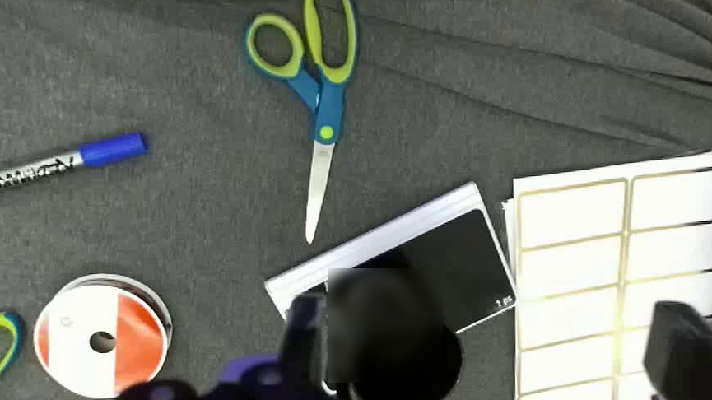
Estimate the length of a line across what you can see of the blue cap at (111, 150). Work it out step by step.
Real span ≈ 4.7 cm
Edges: (81, 157), (145, 143)
Span in the image = √((145 - 81)² + (157 - 143)²) = 66 px
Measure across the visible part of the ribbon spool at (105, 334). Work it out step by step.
Real span ≈ 10.2 cm
Edges: (62, 384), (147, 287)
Span in the image = √((147 - 62)² + (384 - 287)²) = 129 px
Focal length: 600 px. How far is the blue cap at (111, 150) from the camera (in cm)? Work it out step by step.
Distance from the camera = focal length · real span / span in the image = 600 · 4.7 / 66 = 42.7 cm
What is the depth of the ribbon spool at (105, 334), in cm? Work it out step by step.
Distance from the camera = focal length · real span / span in the image = 600 · 10.2 / 129 = 47.4 cm
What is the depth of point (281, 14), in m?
0.44
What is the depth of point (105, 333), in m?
0.49
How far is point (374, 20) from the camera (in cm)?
45.6
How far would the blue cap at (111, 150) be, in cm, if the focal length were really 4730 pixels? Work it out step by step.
Distance from the camera = focal length · real span / span in the image = 4730 · 4.7 / 66 = 336.8 cm
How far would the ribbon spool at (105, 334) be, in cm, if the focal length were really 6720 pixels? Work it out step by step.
Distance from the camera = focal length · real span / span in the image = 6720 · 10.2 / 129 = 531.3 cm
